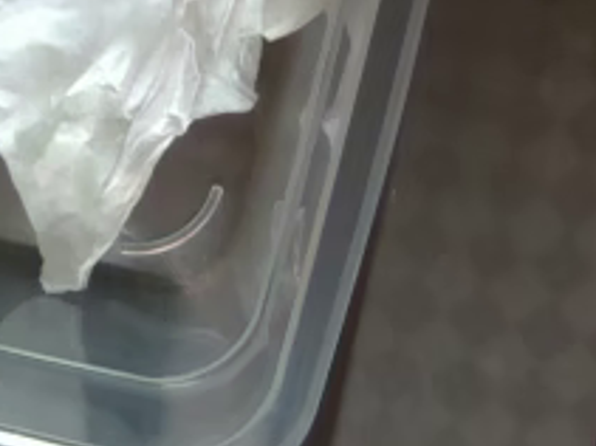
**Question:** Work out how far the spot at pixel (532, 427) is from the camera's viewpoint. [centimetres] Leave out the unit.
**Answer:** 24.7

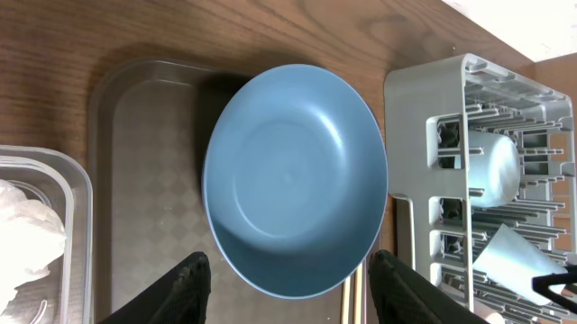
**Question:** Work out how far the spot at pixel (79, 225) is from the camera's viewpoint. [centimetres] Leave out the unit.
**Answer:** 19.4

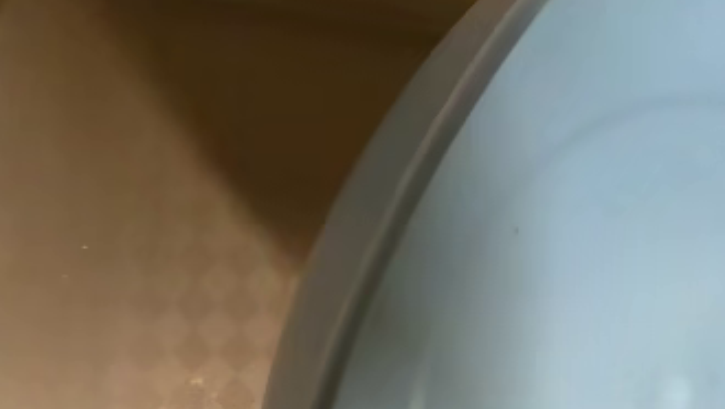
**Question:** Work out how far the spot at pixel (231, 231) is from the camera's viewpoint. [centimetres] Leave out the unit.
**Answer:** 27.1

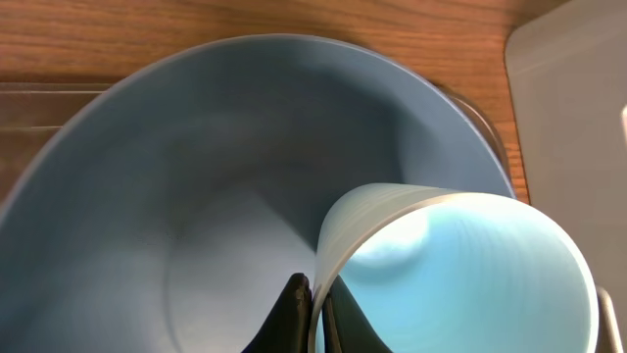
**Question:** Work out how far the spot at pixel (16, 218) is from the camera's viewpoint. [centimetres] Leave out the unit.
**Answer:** 9.1

